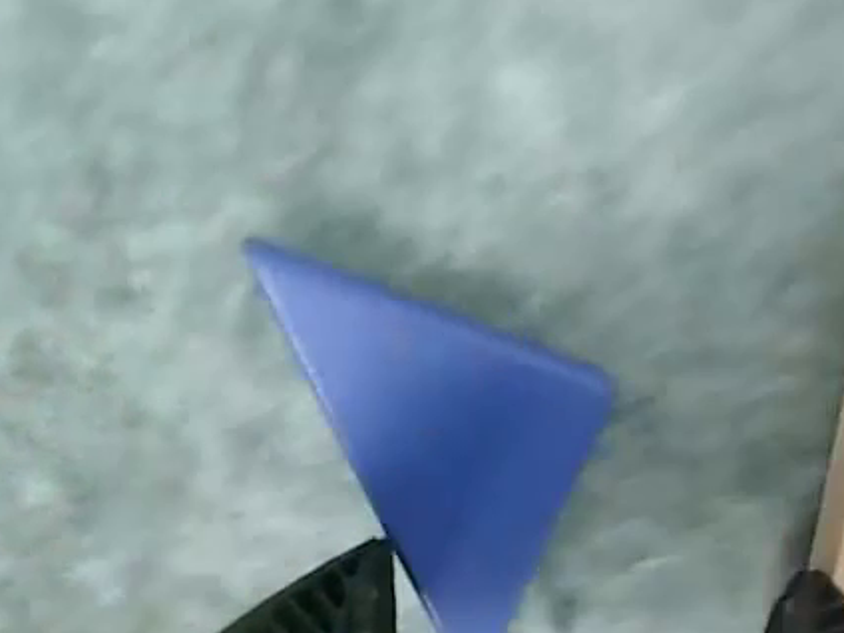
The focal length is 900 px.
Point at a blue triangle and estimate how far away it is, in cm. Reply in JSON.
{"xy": [468, 426], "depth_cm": 12.4}
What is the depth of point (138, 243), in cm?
13.1
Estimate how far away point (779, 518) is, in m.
0.13
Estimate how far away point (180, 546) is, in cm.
14.5
